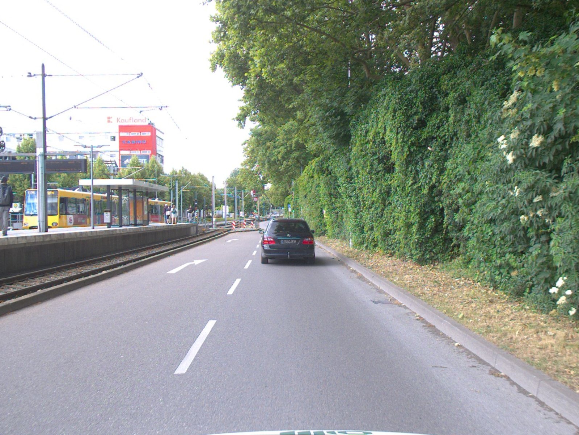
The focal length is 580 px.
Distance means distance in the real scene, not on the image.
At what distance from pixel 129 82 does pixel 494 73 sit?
17.3m

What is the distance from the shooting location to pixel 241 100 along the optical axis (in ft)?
114

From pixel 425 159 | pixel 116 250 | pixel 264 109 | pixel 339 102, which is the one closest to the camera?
pixel 425 159

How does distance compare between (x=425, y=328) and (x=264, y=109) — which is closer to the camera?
(x=425, y=328)

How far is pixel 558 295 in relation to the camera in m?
7.22

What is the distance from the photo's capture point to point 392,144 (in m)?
15.6

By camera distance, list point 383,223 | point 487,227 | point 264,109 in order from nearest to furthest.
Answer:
point 487,227, point 383,223, point 264,109

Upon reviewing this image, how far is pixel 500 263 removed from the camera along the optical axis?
980cm

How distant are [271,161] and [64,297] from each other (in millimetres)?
46784

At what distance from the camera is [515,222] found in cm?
840

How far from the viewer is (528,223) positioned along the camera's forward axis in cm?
795

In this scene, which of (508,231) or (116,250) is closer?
(508,231)

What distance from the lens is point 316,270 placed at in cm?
1713

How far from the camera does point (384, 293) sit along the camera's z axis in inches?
474

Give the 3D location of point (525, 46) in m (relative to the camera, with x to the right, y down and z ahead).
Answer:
(2.32, -1.59, 5.70)

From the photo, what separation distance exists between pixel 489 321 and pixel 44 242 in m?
15.3

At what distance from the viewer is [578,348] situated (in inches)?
234

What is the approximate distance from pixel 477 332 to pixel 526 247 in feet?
6.70

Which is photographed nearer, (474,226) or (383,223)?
(474,226)

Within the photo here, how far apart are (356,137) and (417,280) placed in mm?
8458

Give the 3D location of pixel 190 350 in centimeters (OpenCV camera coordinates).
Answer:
(-113, 145, 673)

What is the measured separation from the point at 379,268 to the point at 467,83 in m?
5.07

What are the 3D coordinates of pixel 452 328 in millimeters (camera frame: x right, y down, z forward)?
(2185, 1421, 7812)
